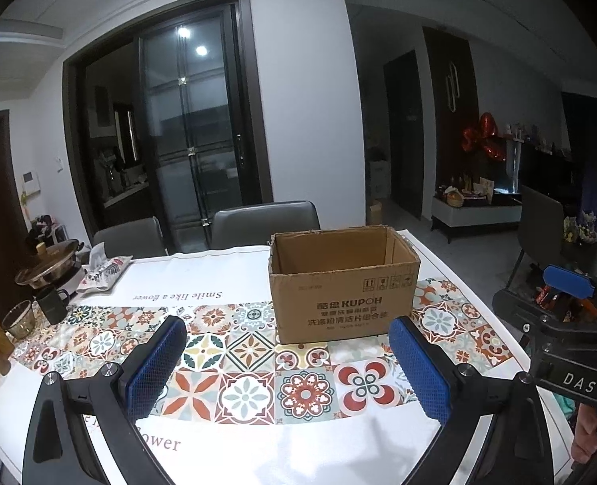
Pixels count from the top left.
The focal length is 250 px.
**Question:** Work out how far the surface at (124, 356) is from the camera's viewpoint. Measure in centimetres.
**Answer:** The camera is 36.7 cm from the surface at (124, 356).

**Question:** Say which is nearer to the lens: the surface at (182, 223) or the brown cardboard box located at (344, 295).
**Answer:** The brown cardboard box located at (344, 295) sits closer.

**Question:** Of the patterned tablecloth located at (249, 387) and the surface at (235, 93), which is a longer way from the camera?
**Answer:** I'd go with the surface at (235, 93).

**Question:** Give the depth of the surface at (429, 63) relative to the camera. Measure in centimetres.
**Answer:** Its depth is about 172.8 cm.

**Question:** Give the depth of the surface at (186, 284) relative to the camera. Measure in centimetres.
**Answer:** The camera is 61.1 cm from the surface at (186, 284).

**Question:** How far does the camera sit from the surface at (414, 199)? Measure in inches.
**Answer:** I'd say 113.2 in.

